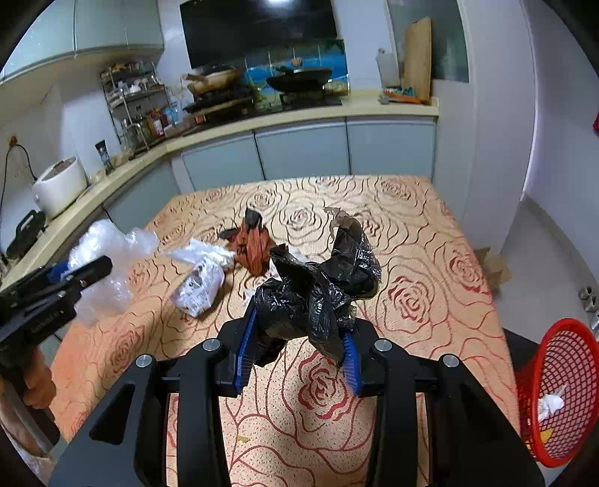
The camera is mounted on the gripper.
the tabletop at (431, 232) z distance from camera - 12 inches
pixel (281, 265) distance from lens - 4 inches
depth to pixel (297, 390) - 7 inches
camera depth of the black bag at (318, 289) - 4 inches
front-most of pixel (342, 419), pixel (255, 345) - Pixel (255, 345)
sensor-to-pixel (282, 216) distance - 15 inches
